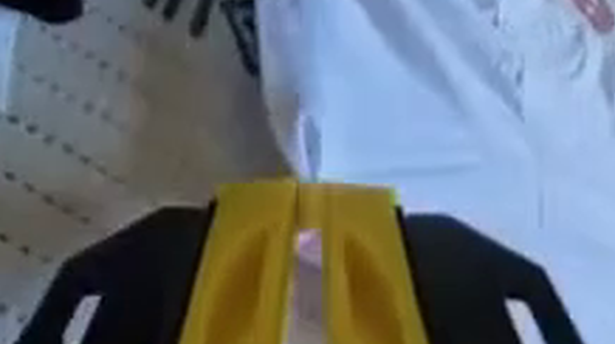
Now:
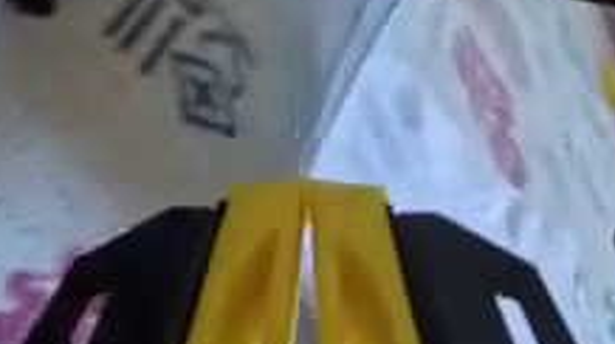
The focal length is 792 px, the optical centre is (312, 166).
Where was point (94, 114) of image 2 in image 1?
[152, 91]
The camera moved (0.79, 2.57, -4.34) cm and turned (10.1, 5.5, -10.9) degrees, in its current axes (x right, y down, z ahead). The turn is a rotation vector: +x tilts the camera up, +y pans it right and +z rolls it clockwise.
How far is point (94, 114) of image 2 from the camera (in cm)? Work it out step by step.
Match in image 1: (152, 91)
Lens distortion: small
With the camera's turn undone = (152, 91) rotated by (-10.1, -5.5, 10.9) degrees = (76, 193)
Shift in y = 193 - 114 = 79 px
Pixels from centre = 193 - 166 = 27 px
Depth = (focal length · move down - pixels from centre · move ahead) / shift = (792 · 2.57 - 27 · (-4.34)) / 79 = (2035.44 - (-117.18)) / 79 = 2152.62 / 79 = 27.2 cm
